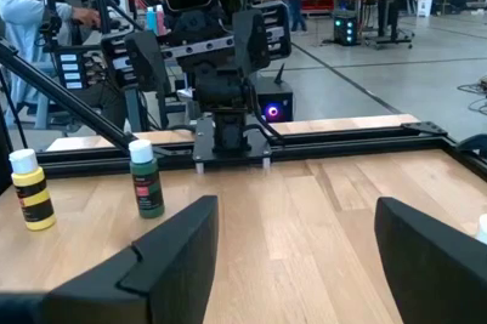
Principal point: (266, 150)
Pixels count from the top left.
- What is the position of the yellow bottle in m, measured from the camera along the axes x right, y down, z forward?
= [-0.280, 0.042, 0.469]
